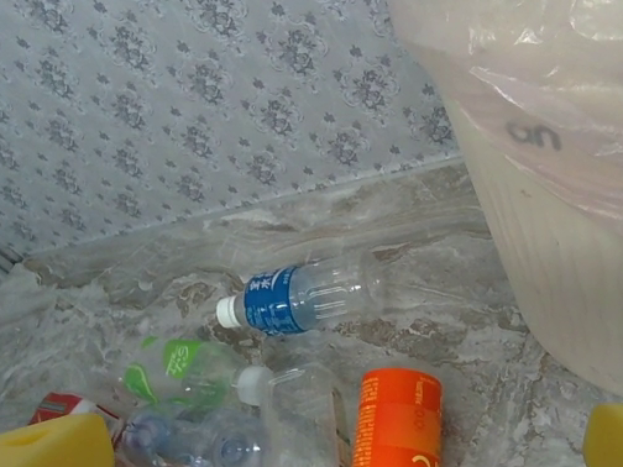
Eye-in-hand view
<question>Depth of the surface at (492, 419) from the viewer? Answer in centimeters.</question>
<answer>about 33.4 cm</answer>
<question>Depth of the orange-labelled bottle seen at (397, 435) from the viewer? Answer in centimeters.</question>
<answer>about 29.9 cm</answer>
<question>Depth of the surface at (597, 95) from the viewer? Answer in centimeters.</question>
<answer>about 13.6 cm</answer>
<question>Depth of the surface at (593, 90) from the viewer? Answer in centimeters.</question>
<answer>about 13.6 cm</answer>
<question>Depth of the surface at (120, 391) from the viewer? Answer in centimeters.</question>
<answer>about 52.0 cm</answer>
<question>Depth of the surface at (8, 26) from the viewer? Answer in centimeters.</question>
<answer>about 54.8 cm</answer>
